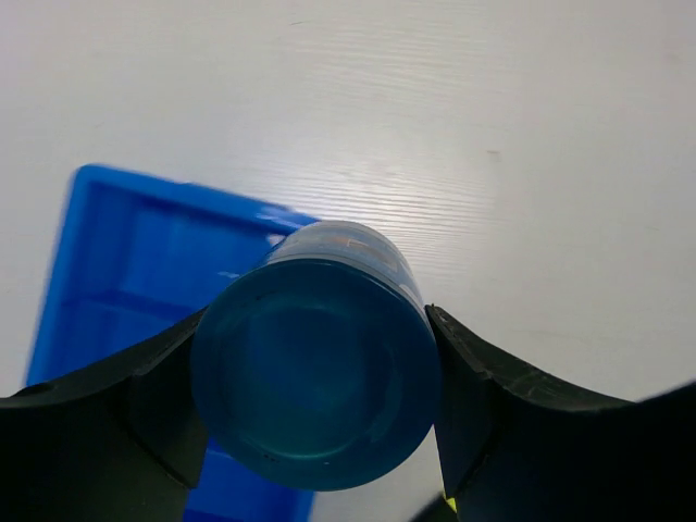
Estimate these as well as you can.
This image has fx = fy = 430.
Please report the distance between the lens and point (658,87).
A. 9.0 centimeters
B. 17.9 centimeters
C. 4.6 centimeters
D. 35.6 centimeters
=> D
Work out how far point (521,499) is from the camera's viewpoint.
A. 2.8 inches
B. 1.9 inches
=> A
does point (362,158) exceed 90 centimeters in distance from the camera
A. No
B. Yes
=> A
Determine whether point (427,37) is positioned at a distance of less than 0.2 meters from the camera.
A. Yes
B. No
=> B
